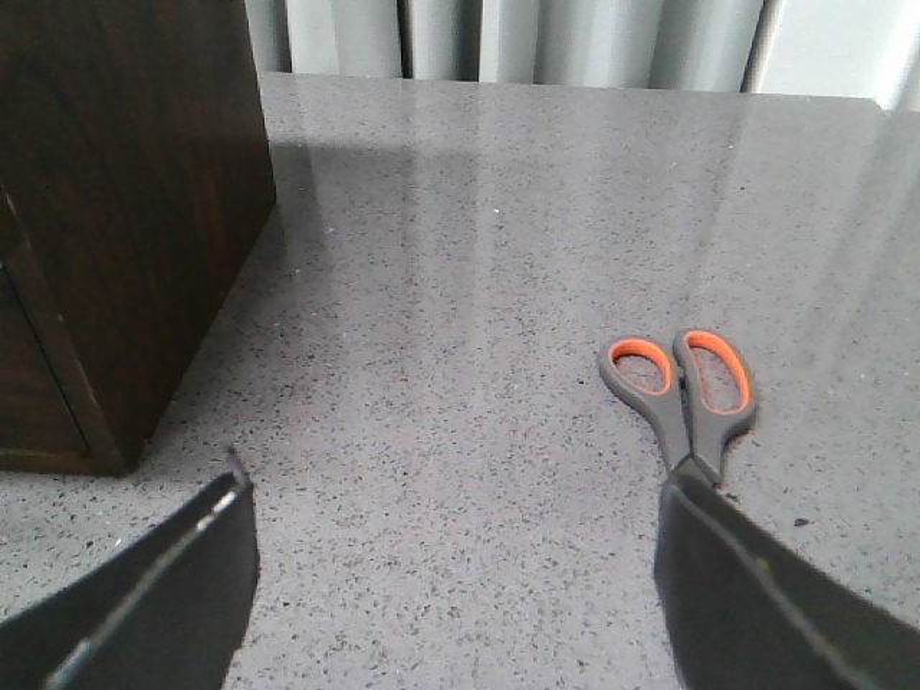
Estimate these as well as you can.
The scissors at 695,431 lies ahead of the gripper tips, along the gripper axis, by 19.9 centimetres.
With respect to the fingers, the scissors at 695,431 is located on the right.
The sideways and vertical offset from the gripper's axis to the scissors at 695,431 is 11.2 centimetres to the right and 9.3 centimetres down.
